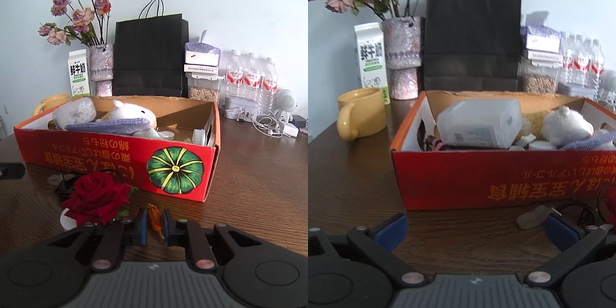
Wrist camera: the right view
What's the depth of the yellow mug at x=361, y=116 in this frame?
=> 359 millimetres.
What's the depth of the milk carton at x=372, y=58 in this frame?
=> 487 millimetres.
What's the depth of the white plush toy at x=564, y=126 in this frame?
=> 236 millimetres.
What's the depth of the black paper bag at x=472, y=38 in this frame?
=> 510 millimetres.
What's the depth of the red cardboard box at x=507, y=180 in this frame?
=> 196 millimetres.
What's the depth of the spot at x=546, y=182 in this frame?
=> 201 millimetres.
